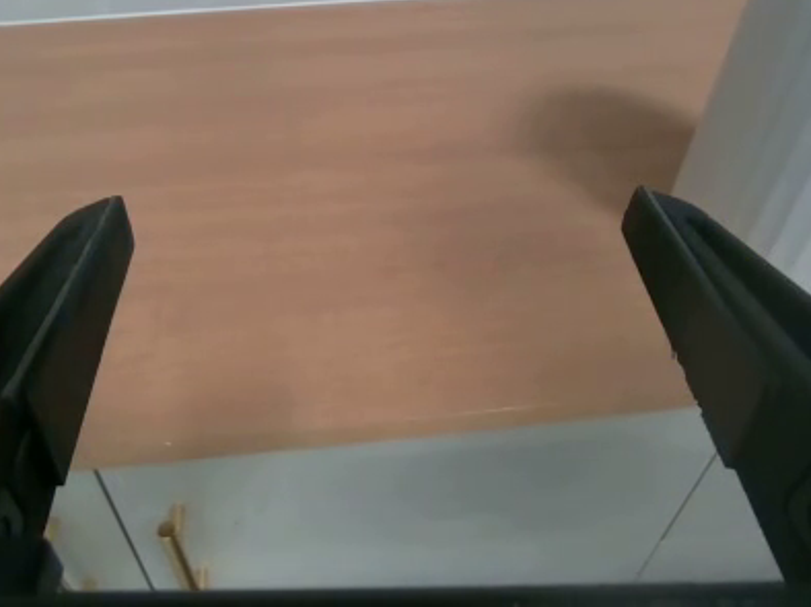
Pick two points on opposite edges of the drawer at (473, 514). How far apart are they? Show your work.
Physical size ≈ 38.4 cm
Endpoints: (136, 549), (687, 492)
Size in pixels = √((687 − 136)² + (549 − 492)²) = 554 px
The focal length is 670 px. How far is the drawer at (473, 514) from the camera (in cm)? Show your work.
Distance = focal length × physical size / size in pixels = 670 × 38.4 / 554 = 46.4 cm
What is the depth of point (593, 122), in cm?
59.9
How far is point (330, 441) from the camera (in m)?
0.354
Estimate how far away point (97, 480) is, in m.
0.350
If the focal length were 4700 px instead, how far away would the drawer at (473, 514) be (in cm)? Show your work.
Distance = focal length × physical size / size in pixels = 4700 × 38.4 / 554 = 325.8 cm
